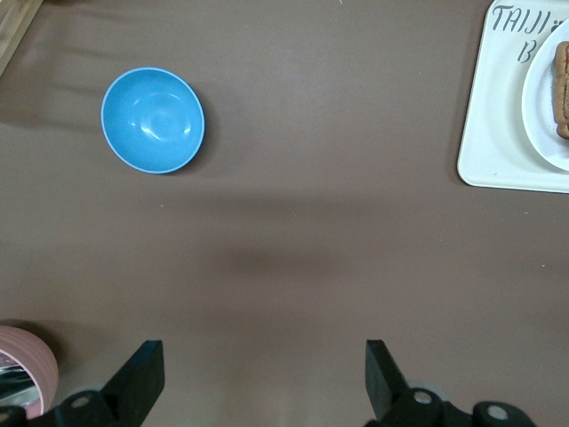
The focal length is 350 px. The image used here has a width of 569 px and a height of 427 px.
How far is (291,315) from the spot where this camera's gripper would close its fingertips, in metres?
0.422

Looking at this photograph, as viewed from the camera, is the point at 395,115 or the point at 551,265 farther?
the point at 551,265

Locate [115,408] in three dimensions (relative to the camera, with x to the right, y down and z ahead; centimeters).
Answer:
(-5.6, 6.2, 11.1)

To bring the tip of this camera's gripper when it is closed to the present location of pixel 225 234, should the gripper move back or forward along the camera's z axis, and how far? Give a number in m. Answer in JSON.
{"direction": "forward", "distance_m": 0.374}

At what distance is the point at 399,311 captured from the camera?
1.885 feet

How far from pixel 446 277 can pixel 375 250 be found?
129 mm

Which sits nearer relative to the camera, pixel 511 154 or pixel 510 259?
pixel 511 154

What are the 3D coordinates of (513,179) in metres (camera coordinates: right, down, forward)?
(0.346, -0.058, 0.523)

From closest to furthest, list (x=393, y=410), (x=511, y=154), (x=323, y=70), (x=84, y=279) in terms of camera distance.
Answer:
(x=393, y=410)
(x=323, y=70)
(x=511, y=154)
(x=84, y=279)

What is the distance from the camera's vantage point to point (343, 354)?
59.3cm

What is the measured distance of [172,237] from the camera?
0.539 m

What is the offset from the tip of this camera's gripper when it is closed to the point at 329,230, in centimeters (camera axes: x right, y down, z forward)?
(7.6, -4.1, 37.5)

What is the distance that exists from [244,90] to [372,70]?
0.183 meters

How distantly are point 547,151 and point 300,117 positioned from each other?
14.78 inches

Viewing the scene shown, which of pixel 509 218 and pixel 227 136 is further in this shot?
pixel 509 218

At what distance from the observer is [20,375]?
53.7cm

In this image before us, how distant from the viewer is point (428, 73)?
486mm

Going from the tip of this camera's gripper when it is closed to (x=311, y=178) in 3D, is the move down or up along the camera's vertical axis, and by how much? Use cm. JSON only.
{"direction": "up", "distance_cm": 12.1}

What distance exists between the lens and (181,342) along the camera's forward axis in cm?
58.3

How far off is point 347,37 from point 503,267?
43.5 centimetres

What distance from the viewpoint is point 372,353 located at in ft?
0.446

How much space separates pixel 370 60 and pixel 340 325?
0.414 m

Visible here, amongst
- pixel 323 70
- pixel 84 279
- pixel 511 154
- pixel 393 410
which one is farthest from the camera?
pixel 84 279

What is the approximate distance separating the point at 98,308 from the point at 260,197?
330 mm

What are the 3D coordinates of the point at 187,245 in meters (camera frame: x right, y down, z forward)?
(-0.158, 0.044, 0.542)

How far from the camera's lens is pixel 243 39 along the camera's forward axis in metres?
0.471

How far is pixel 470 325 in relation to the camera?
0.583 meters
